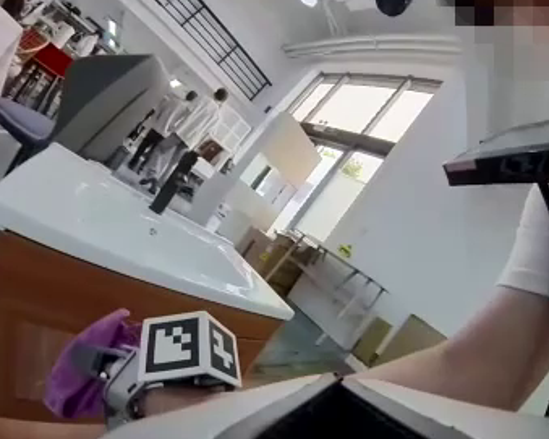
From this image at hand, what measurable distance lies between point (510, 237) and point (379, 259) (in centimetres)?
156.5

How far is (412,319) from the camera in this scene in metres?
2.157

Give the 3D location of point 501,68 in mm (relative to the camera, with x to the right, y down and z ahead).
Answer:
(1649, -1292, 1278)

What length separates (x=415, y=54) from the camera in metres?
4.081

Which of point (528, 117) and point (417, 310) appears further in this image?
point (417, 310)

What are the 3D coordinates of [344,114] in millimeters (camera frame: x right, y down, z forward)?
(1422, -2337, 5077)

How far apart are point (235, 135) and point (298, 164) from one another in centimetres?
214.2

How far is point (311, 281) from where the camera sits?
117.63 inches

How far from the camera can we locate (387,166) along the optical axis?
329.7 centimetres

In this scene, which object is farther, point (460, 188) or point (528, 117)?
point (460, 188)

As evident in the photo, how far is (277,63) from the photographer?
23.354ft

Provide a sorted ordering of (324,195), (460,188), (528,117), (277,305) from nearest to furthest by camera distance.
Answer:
(277,305)
(528,117)
(460,188)
(324,195)

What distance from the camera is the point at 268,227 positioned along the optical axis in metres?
4.057

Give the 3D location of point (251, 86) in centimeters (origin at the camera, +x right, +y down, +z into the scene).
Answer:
(-77.9, -392.0, 711.5)

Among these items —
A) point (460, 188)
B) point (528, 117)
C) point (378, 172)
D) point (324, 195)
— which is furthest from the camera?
point (324, 195)

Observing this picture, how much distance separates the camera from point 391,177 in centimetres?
317.2

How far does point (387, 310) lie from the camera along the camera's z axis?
93.67 inches

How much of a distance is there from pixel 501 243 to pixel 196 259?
2892mm

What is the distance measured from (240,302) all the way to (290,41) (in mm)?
8448

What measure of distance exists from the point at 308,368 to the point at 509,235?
8.286 feet

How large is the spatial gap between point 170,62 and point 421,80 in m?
6.014

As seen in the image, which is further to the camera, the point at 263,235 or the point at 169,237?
the point at 263,235

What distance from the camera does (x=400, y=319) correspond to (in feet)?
7.340
